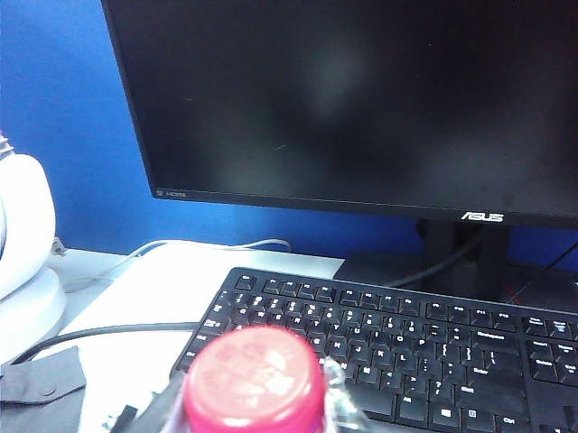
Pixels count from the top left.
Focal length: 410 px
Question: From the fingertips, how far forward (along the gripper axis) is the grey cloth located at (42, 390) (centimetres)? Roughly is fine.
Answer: 16

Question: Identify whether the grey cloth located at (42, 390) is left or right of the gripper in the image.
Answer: left

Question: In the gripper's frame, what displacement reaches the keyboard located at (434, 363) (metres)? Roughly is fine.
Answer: right: 0.12, down: 0.21 and forward: 0.17

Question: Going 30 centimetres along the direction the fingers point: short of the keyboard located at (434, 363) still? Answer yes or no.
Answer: no

